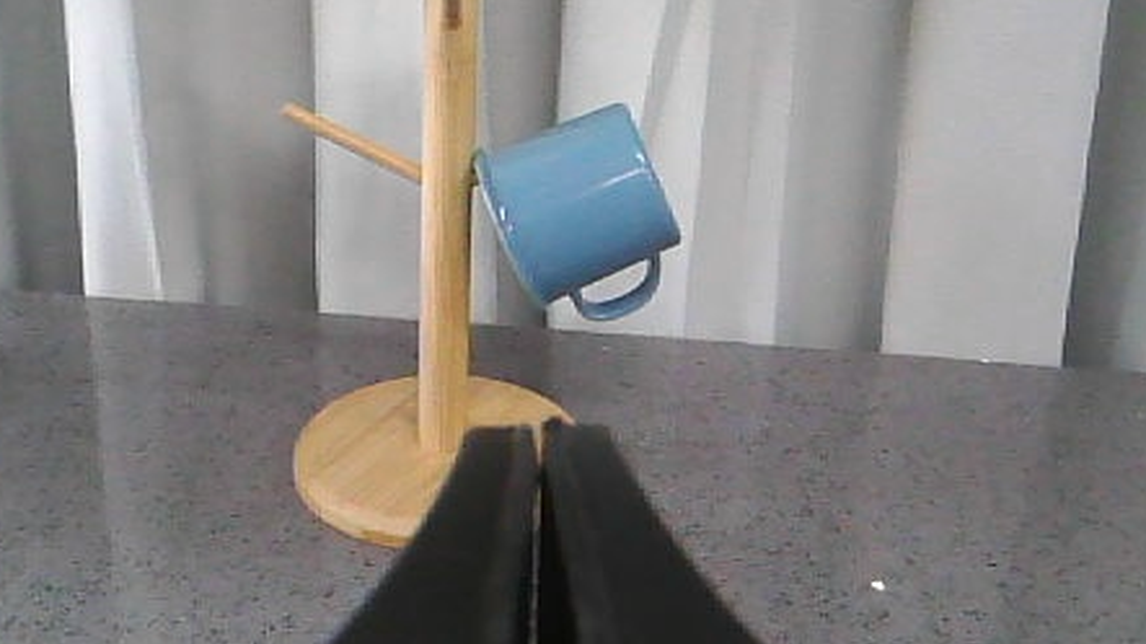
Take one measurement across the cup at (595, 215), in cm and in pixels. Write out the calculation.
Real size ≈ 6.7 cm
Edge pixels: (504, 252), (660, 190)
Size in the image = √((660 - 504)² + (252 - 190)²) = 168 px
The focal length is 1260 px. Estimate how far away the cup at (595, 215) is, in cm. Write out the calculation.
Distance = focal length × real size / size in the image = 1260 × 6.7 / 168 = 50.2 cm
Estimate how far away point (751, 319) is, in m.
0.691
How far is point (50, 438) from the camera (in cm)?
57.5
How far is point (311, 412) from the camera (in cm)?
60.3
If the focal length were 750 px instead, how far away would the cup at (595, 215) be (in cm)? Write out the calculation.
Distance = focal length × real size / size in the image = 750 × 6.7 / 168 = 29.9 cm
